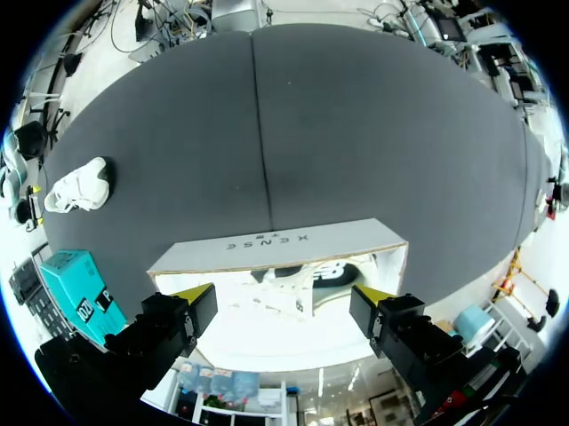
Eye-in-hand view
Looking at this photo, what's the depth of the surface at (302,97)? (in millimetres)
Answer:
244 mm.
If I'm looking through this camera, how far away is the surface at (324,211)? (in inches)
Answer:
12 in.
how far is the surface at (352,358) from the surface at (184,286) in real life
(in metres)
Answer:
0.38 m.
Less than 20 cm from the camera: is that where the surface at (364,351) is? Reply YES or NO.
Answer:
NO.
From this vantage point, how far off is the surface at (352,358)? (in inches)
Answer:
12 in.
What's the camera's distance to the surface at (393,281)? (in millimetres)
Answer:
238 mm.
